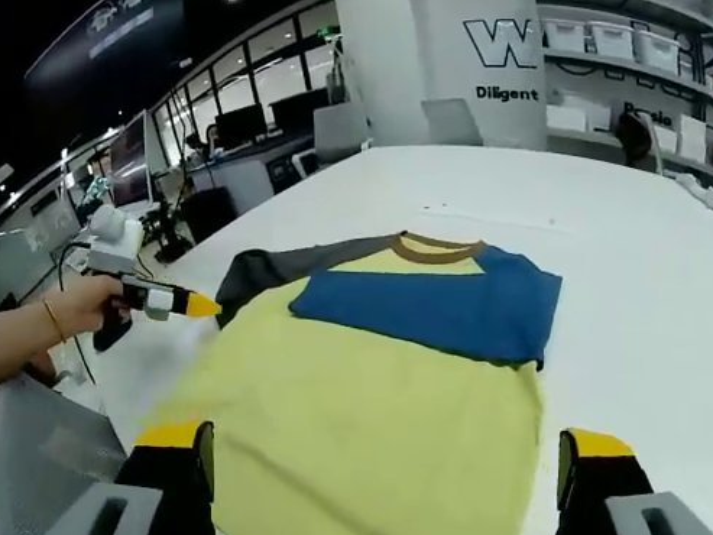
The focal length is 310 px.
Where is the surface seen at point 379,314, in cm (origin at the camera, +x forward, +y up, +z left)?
(32.3, -5.0, -2.5)

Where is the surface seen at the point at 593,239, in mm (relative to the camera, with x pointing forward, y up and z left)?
(367, 52, -363)

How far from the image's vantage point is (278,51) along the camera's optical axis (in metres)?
3.221

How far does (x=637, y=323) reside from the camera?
220 mm

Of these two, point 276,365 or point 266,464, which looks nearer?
point 266,464

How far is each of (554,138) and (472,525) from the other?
2.356 meters

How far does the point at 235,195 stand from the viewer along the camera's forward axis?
2406 millimetres

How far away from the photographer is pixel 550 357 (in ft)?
0.744

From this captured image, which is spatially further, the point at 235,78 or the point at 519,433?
the point at 235,78

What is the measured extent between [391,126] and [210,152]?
1711mm

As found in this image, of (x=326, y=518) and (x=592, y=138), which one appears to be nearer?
(x=326, y=518)

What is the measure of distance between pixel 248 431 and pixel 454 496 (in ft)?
0.585

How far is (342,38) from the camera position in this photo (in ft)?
7.053

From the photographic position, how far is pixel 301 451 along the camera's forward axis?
0.205 m

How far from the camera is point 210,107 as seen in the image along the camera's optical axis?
426.4 cm

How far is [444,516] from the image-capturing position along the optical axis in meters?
0.140

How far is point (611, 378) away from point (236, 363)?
14.74 inches
